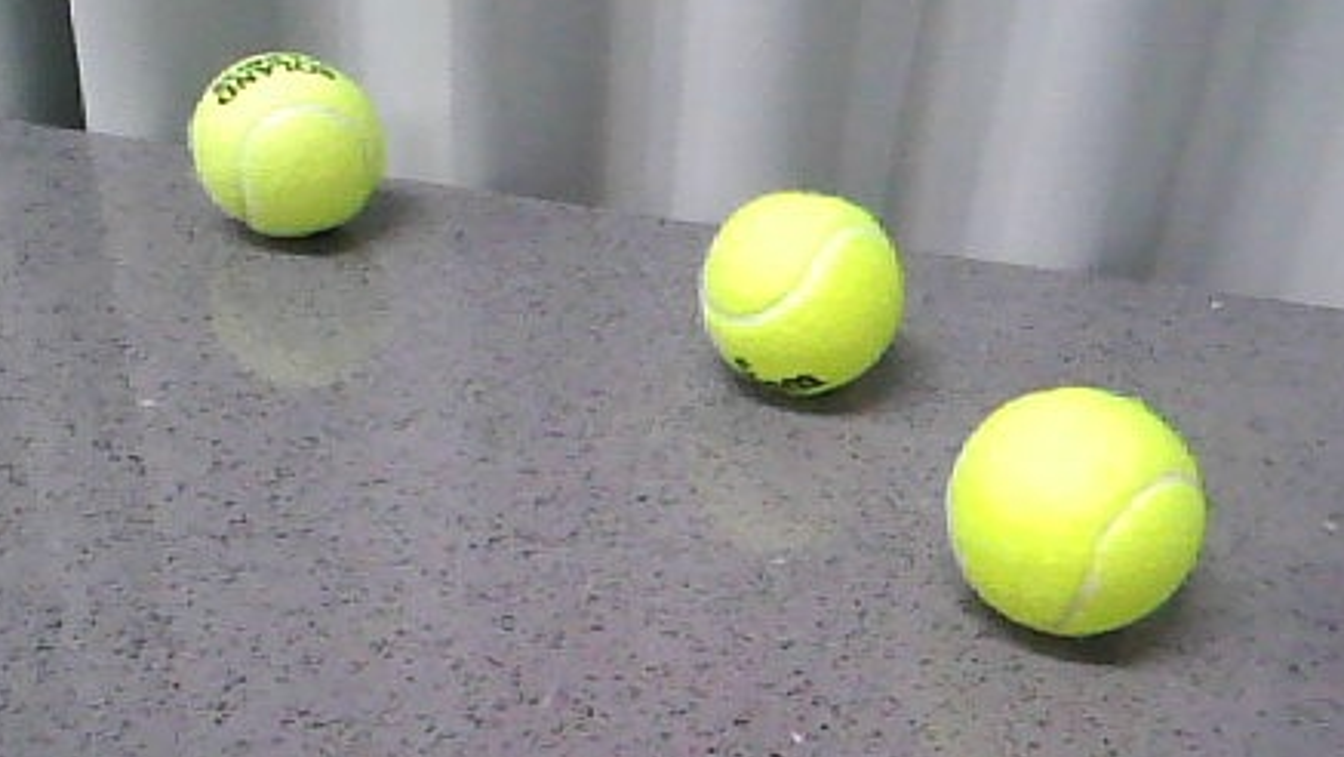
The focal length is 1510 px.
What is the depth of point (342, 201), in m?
0.561
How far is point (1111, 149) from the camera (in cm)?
60.5
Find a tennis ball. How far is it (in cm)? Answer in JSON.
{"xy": [1071, 490], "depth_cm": 38.4}
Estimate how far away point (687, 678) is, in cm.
38.8
